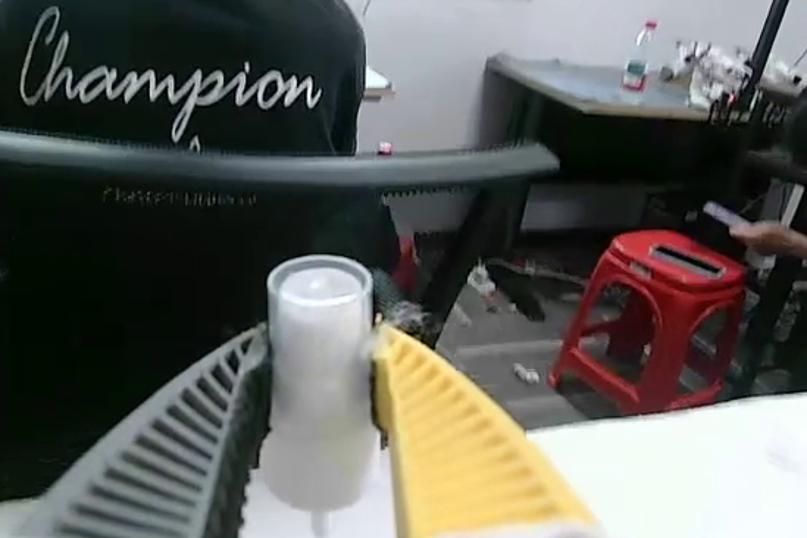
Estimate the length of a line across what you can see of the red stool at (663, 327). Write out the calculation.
Actual size ≈ 40.5 cm
Edges: (583, 298), (732, 353)
Size in pixels = √((732 - 583)² + (353 - 298)²) = 159 px
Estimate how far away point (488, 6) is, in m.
2.126
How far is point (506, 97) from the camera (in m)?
2.253
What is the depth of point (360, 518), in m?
0.385
